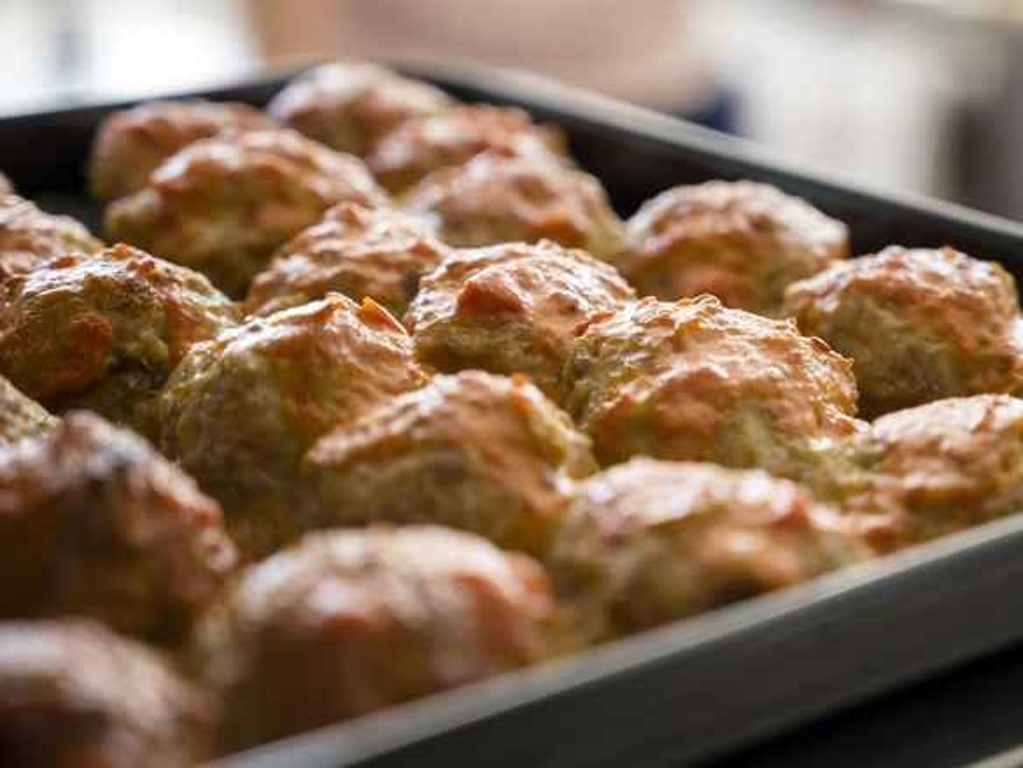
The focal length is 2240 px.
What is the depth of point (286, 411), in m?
0.375
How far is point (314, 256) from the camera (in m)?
0.447
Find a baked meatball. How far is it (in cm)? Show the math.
Pixel: (368, 628)
Opposite edges: (197, 667), (547, 583)
Span in pixels = √((547 - 197)² + (667 - 583)²) = 360 px
Real span ≈ 5.0 cm
Distance from the camera = focal length × real span / span in pixels = 2240 × 5.0 / 360 = 31.1 cm
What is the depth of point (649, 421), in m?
0.377
